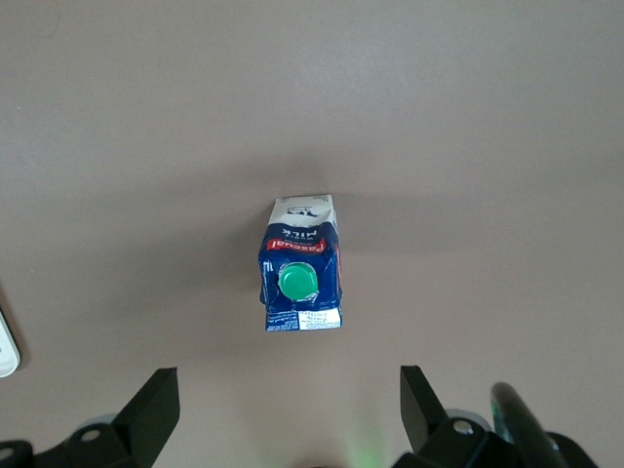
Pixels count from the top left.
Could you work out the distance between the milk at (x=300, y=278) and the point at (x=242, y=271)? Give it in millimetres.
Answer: 237 mm.
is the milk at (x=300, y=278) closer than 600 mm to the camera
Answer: Yes.
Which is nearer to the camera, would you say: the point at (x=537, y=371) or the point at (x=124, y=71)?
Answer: The point at (x=124, y=71).
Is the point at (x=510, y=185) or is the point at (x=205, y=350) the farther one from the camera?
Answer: The point at (x=205, y=350).
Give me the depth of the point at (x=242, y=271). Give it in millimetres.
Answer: 538 mm.
